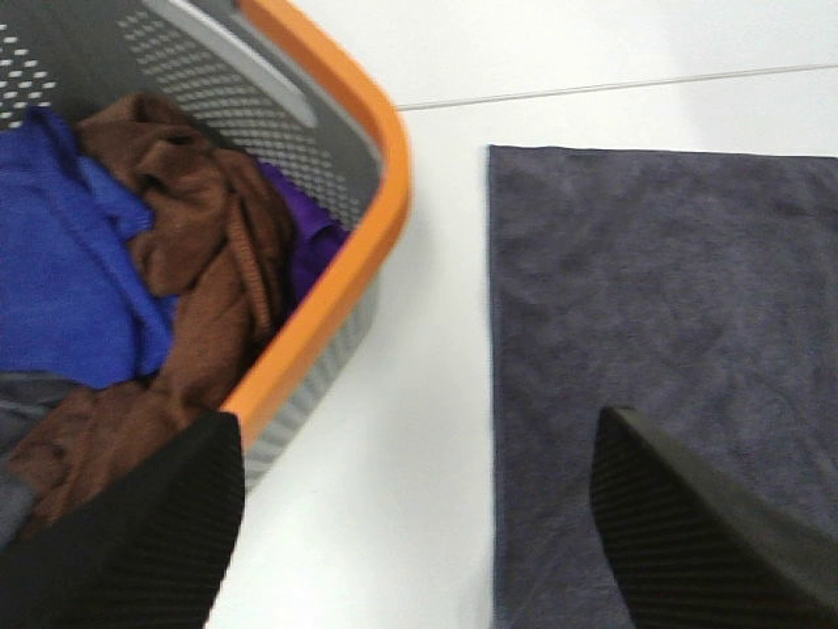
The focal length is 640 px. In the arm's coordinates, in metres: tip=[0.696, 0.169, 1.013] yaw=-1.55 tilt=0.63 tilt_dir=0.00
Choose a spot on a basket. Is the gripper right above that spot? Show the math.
Basket: pixel (269, 85)
Where the gripper would land: (396, 459)
Gap right in the picture ~ -0.066 m
Gap up in the picture ~ 0.171 m
Picture right, in the arm's axes = (cos(yaw), sin(yaw)) = (cos(-1.55), sin(-1.55)) = (0.021, -1.000)
Picture up, in the arm's axes = (-sin(yaw), cos(yaw)) = (1.000, 0.021)
Move = gap right * picture right + gap up * picture up = -0.066 * (0.021, -1.000) + 0.171 * (1.000, 0.021) = (0.170, 0.070) m
New position = tip + move = (0.696, 0.169) + (0.170, 0.070) = (0.866, 0.239) m
Length of the move = sqrt(0.170**2 + 0.070**2) = 0.184 m
Lined up (within 0.02 m)? 0.184 >= 0.02, so no
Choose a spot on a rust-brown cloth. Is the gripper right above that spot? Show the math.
Rust-brown cloth: pixel (216, 248)
Where the gripper would land: (396, 459)
Gap right in the picture ~ -0.103 m
Gap up in the picture ~ 0.111 m
Picture right, in the arm's axes = (cos(yaw), sin(yaw)) = (cos(-1.55), sin(-1.55)) = (0.021, -1.000)
Picture up, in the arm's axes = (-sin(yaw), cos(yaw)) = (1.000, 0.021)
Move = gap right * picture right + gap up * picture up = -0.103 * (0.021, -1.000) + 0.111 * (1.000, 0.021) = (0.109, 0.105) m
New position = tip + move = (0.696, 0.169) + (0.109, 0.105) = (0.805, 0.274) m
Length of the move = sqrt(0.109**2 + 0.105**2) = 0.151 m
Lined up (within 0.02 m)? 0.151 >= 0.02, so no
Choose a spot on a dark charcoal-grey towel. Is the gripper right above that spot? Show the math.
Dark charcoal-grey towel: pixel (664, 282)
Where the gripper would land: (396, 459)
Gap right in the picture ~ 0.176 m
Gap up in the picture ~ 0.116 m
Picture right, in the arm's axes = (cos(yaw), sin(yaw)) = (cos(-1.55), sin(-1.55)) = (0.021, -1.000)
Picture up, in the arm's axes = (-sin(yaw), cos(yaw)) = (1.000, 0.021)
Move = gap right * picture right + gap up * picture up = 0.176 * (0.021, -1.000) + 0.116 * (1.000, 0.021) = (0.120, -0.174) m
New position = tip + move = (0.696, 0.169) + (0.120, -0.174) = (0.816, -0.005) m
Length of the move = sqrt(0.120**2 + (-0.174)**2) = 0.211 m
Lined up (within 0.02 m)? 0.211 >= 0.02, so no
